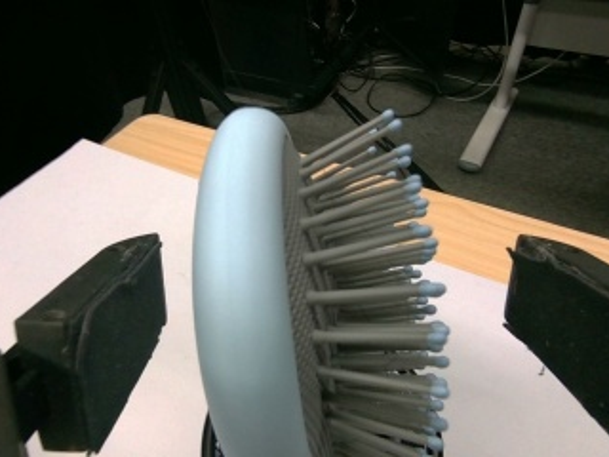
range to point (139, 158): 0.48 m
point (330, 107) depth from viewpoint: 1.65 m
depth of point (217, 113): 1.63 m
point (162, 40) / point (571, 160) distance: 1.36 m
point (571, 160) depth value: 1.34 m
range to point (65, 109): 1.18 m
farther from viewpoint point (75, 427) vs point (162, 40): point (162, 40)
